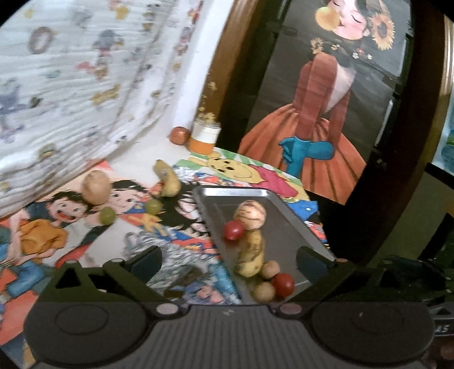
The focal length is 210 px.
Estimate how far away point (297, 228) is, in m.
0.40
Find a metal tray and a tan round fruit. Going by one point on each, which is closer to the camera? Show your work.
Metal tray: pixel (284, 232), depth ~ 38.4 cm
Tan round fruit: pixel (249, 213), depth ~ 33.4 cm
Comparison: 33.4 < 38.4
Closer: tan round fruit
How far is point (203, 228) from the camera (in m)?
0.33
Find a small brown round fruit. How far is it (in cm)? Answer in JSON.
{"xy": [270, 268], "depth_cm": 25.9}
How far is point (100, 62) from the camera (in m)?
0.22
